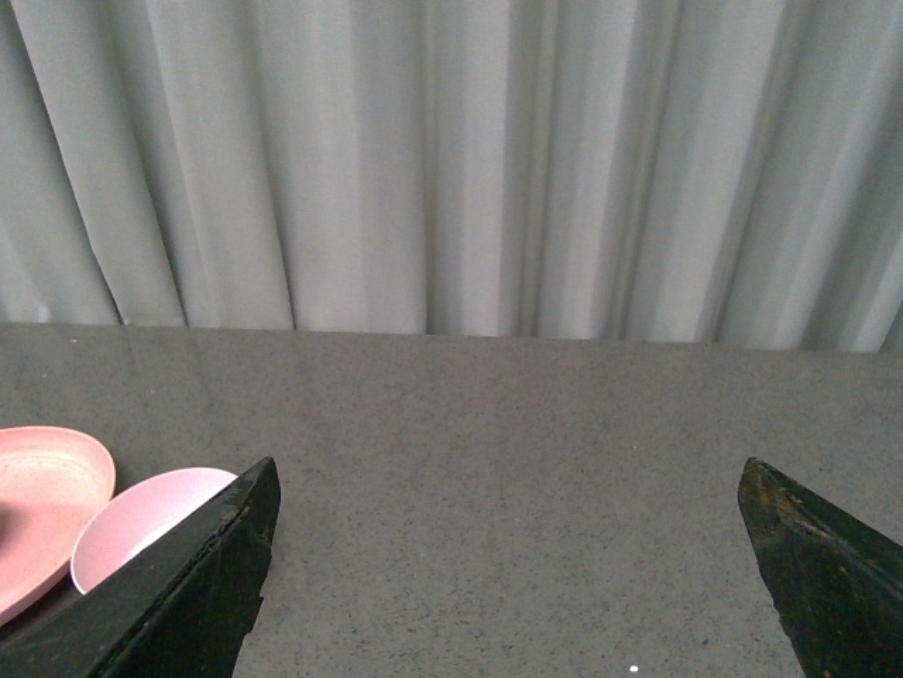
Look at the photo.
[request] Where's the plate at (151, 507) relative to you, gripper frame, all three ways? I need it in millimeters. Answer in JSON. Count left and down and forward as positive.
[reply] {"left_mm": 241, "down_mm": 254, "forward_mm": 233}
